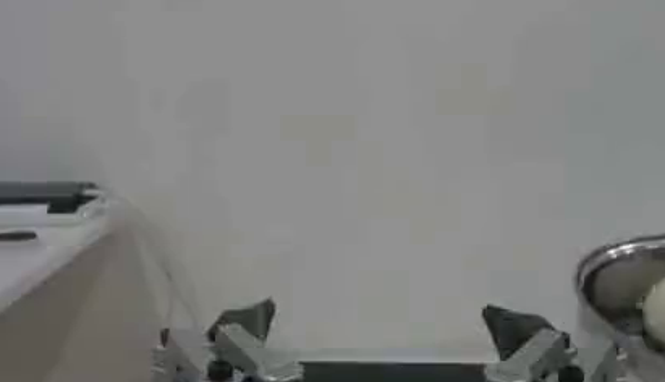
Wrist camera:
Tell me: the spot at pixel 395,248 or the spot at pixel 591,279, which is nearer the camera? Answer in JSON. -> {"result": "spot at pixel 591,279"}
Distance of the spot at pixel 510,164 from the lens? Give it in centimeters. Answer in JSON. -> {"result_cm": 64.7}
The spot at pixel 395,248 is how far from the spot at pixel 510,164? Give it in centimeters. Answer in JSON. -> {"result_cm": 17.7}
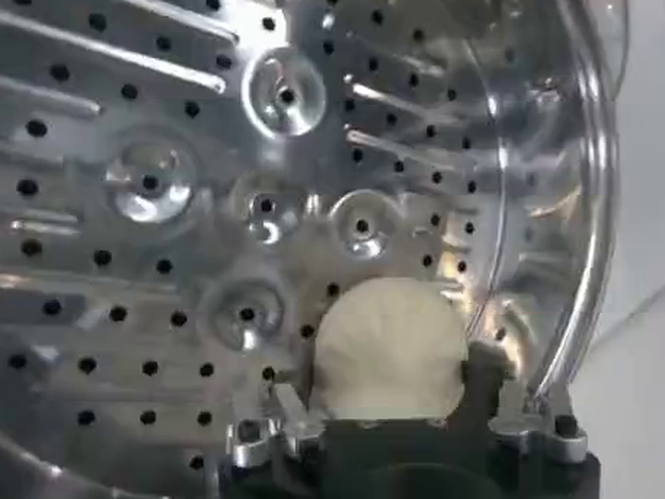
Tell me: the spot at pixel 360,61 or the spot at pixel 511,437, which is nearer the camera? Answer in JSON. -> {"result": "spot at pixel 511,437"}
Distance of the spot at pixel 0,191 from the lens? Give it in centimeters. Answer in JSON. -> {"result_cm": 19.0}
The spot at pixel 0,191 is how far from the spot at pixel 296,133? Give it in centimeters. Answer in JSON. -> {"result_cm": 12.1}
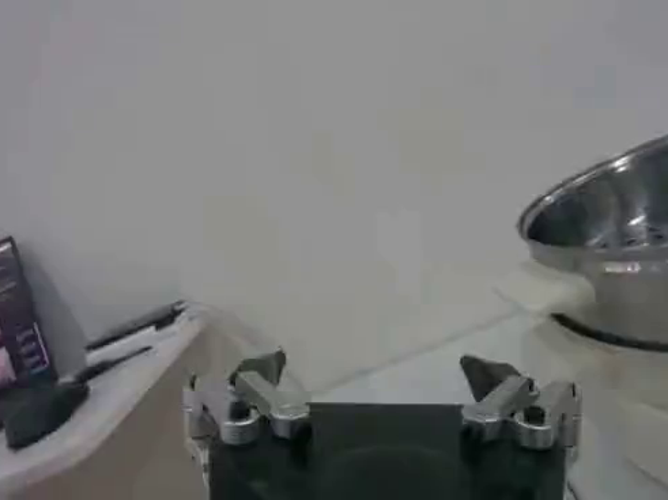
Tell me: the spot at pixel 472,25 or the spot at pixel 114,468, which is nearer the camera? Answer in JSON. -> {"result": "spot at pixel 472,25"}
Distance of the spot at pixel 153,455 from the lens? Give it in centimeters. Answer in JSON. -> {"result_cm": 85.4}
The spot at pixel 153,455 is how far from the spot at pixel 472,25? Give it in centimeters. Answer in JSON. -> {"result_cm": 91.7}
